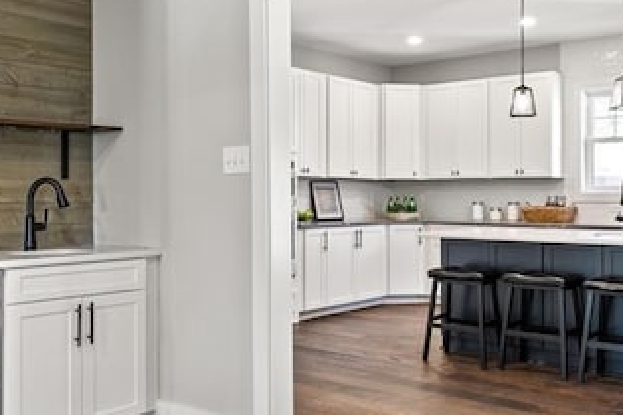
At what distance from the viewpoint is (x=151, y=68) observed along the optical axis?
3.97 metres

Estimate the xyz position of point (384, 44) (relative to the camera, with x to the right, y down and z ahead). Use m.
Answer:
(0.73, -1.62, 7.54)

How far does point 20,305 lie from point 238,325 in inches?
36.5

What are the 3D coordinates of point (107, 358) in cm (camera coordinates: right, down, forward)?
(-95, 71, 371)

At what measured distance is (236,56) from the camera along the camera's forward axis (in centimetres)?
354

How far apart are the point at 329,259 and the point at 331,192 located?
97cm

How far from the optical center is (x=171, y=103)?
3.86m

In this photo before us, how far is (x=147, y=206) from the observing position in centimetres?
402

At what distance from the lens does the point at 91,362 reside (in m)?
3.64

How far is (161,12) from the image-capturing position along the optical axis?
12.8ft

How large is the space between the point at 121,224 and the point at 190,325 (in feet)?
2.44

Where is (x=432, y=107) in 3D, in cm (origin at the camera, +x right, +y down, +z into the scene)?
(132, -109, 826)

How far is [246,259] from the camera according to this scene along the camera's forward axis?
3.52 meters

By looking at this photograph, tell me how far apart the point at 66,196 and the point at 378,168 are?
14.8 ft

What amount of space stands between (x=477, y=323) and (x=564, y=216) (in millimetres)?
2424

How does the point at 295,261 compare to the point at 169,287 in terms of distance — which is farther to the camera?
the point at 295,261

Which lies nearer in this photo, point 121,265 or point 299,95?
point 121,265

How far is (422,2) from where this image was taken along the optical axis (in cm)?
596

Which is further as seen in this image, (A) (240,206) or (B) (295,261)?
(B) (295,261)

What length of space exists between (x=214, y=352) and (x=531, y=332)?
88.8 inches

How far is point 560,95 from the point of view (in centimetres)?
744
